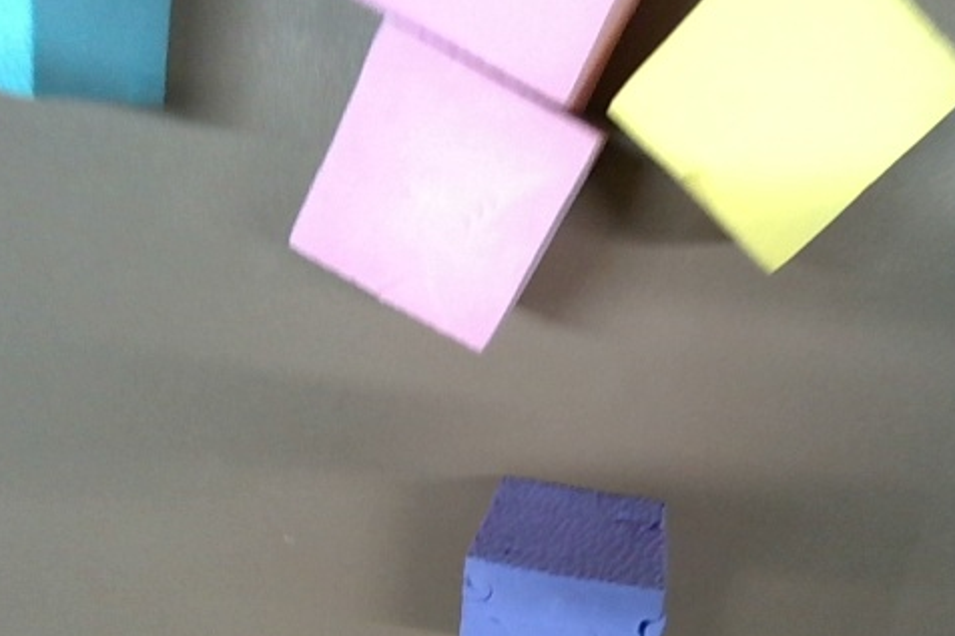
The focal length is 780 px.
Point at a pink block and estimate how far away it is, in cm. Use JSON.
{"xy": [450, 175], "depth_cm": 19.7}
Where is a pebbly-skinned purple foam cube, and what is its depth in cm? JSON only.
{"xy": [566, 562], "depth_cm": 24.0}
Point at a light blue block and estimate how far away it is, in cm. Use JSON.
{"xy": [31, 9], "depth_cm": 19.1}
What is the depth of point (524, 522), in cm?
25.9
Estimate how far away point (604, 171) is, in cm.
24.9
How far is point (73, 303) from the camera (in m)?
0.28
